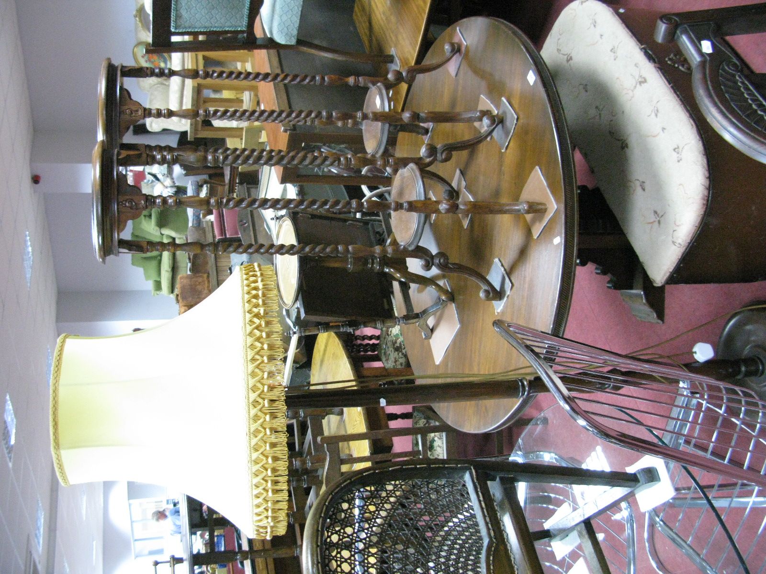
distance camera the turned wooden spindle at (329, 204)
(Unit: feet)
6.2
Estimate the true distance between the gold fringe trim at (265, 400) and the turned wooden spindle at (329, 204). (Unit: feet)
1.6
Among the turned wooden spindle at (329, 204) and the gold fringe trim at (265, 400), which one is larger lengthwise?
turned wooden spindle
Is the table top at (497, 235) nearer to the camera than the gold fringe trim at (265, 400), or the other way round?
gold fringe trim
